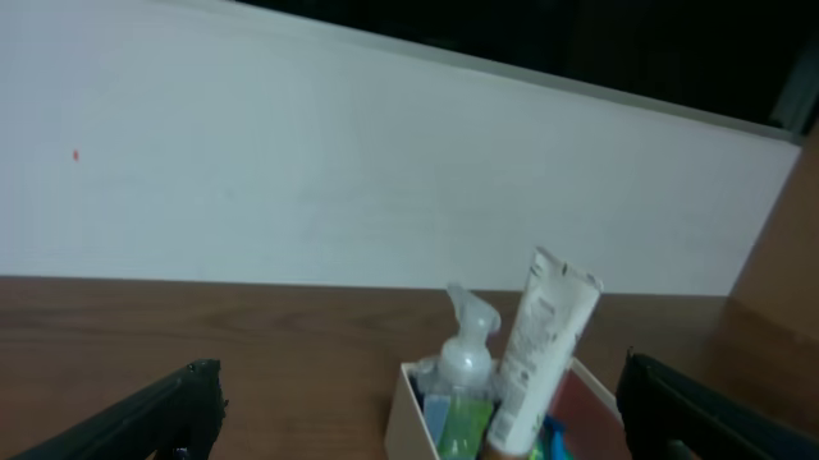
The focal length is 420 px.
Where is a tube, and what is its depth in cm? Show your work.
Location: (561, 293)
Endpoints: (507, 351), (565, 370)
Size in pixels = √((565 − 507)² + (370 − 351)²) = 61 px
Physical size ≈ 4.9 cm
Distance from the camera = focal length × physical size ÷ size in pixels = 420 × 4.9 ÷ 61 = 33.7 cm
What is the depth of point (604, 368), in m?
0.583
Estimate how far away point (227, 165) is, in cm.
54.9
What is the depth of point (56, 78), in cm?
46.5
